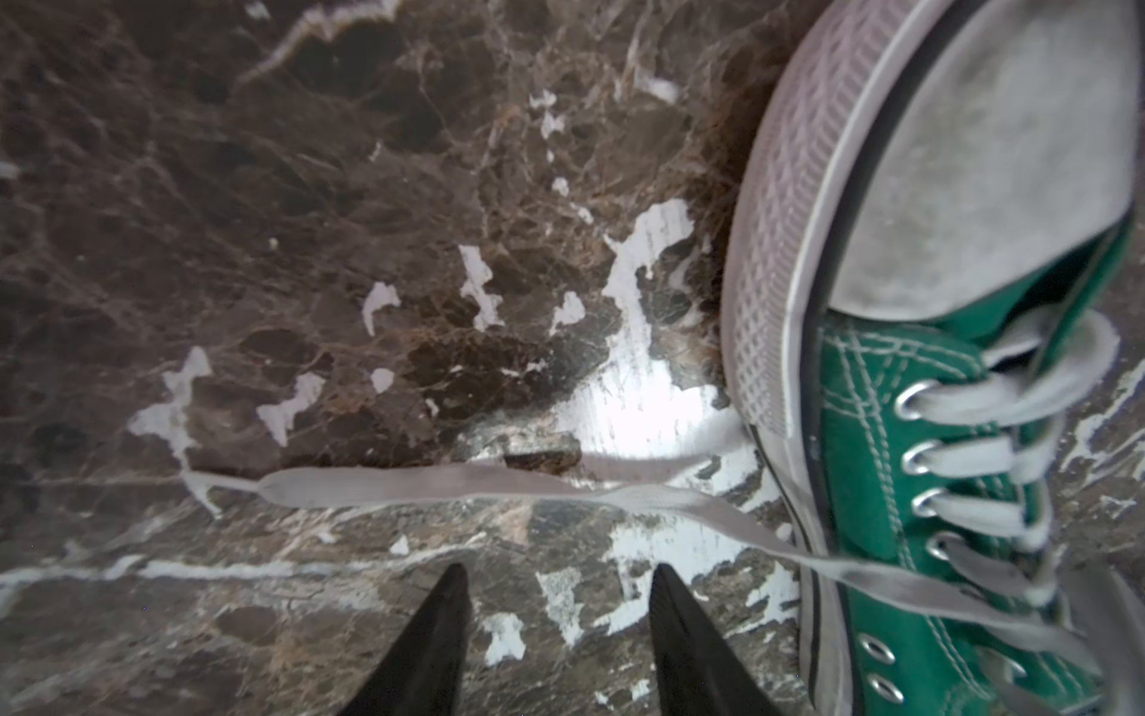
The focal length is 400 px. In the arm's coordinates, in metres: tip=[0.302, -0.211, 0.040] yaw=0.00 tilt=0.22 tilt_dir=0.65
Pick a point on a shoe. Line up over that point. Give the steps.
Shoe: at (932, 225)
Going straight down, the gripper lands at: (534, 497)
Offset right in the image ≈ 0.065 m
Offset up in the image ≈ 0.076 m
Image right, in the arm's axes = (cos(yaw), sin(yaw)) = (cos(0.00), sin(0.00)) = (1.000, 0.000)
Image up, in the arm's axes = (-sin(yaw), cos(yaw)) = (0.000, 1.000)
Move = offset right × image right + offset up × image up = 0.065 × (1.000, 0.000) + 0.076 × (0.000, 1.000) = (0.065, 0.076) m
Target = tip + move = (0.302, -0.211) + (0.065, 0.076) = (0.367, -0.135) m
Distance to move = √(0.065² + 0.076²) = 0.100 m
Already lined up (within 0.02 m)? 0.100 ≥ 0.02, so no
